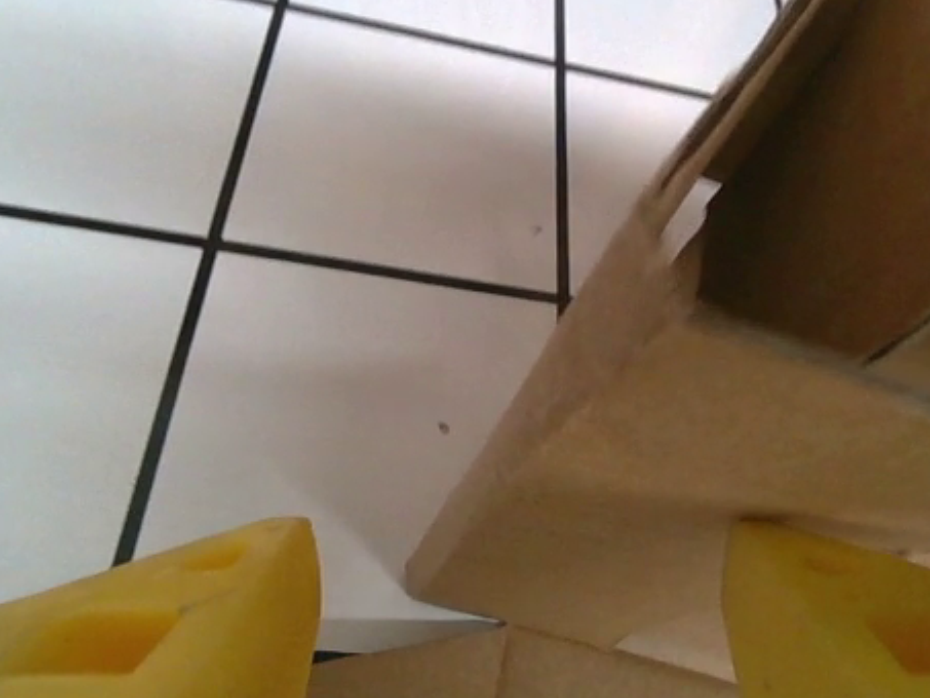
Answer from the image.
Which way is the cardboard @ (912, 79) from the gripper, left or right?

Right.

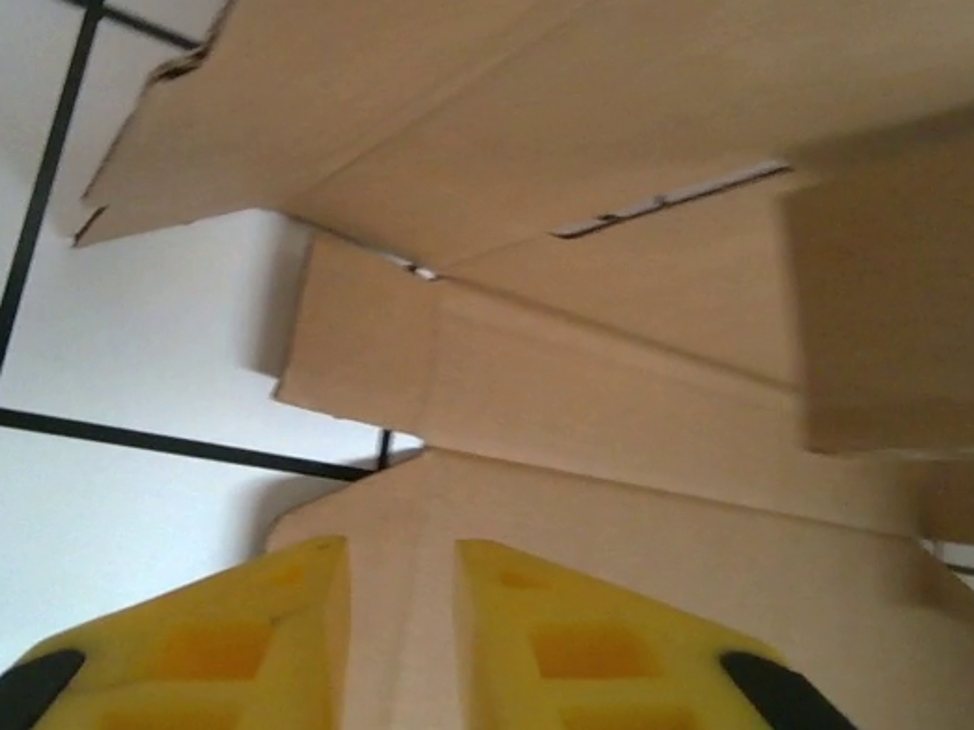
Which way is the box @ (652, 99) from the gripper, left or right?

Right.

